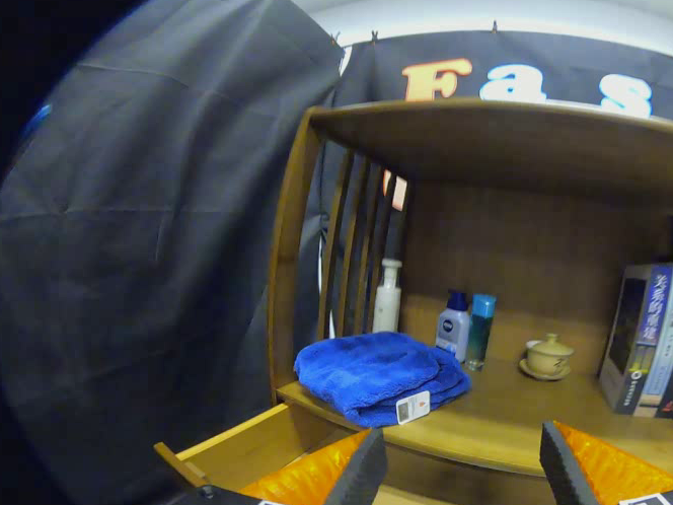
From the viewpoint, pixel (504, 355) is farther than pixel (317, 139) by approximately 0.136 m.
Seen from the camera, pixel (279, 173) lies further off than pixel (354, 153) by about 0.647 m.
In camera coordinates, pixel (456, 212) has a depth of 0.635 m.
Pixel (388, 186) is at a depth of 0.593 m.
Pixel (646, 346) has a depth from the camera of 0.270 m.
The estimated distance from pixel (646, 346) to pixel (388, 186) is 0.517 m.
